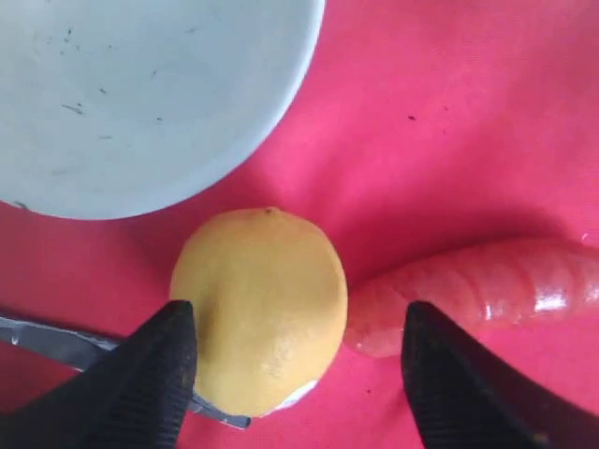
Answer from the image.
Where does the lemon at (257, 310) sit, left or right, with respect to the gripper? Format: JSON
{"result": "left"}
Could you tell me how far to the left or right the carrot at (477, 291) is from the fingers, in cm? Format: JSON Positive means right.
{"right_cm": 5.6}
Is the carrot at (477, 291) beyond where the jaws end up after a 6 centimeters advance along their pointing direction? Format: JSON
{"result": false}
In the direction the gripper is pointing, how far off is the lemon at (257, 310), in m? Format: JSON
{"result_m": 0.006}
